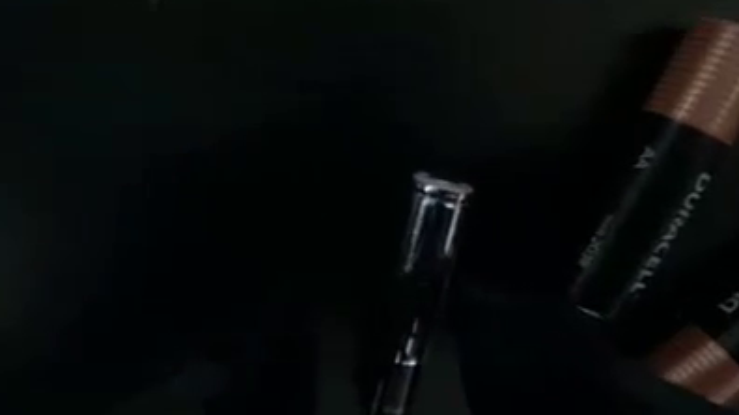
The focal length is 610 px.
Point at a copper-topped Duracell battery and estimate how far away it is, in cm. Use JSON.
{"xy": [725, 62], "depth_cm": 9.1}
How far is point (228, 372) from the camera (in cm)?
6.9
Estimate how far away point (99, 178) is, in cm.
10.5
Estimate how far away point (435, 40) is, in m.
0.101
